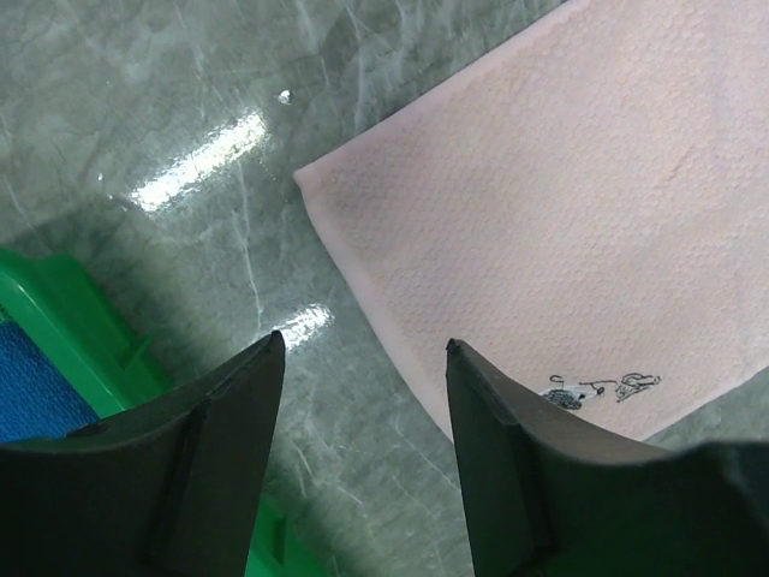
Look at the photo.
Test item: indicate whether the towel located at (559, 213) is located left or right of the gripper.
right
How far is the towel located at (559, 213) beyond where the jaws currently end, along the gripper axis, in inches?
3.9
